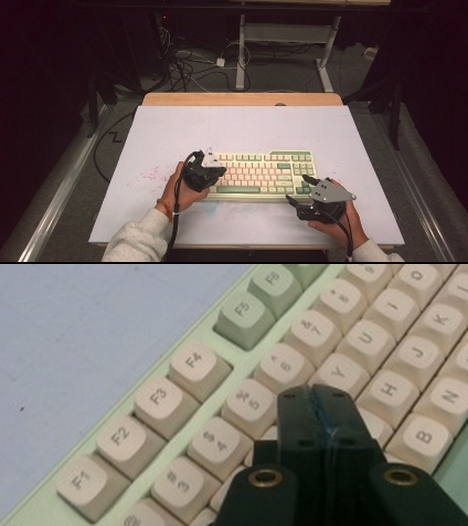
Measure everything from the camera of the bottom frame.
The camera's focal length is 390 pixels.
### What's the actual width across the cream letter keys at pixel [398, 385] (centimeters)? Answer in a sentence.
Width-wise, the cream letter keys at pixel [398, 385] comes in at 1.5 cm.

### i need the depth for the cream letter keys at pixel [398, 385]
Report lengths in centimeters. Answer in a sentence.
From where the picture was taken, the cream letter keys at pixel [398, 385] is about 14.0 cm away.

